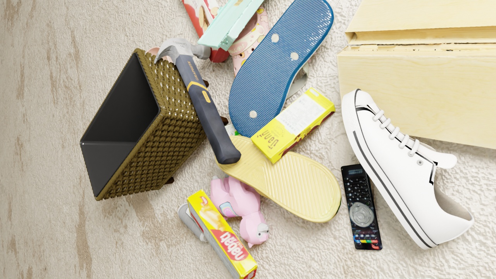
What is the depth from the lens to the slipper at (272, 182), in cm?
66.4
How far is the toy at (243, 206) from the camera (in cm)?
73.7
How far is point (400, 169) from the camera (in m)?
0.44
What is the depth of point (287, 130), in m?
0.62
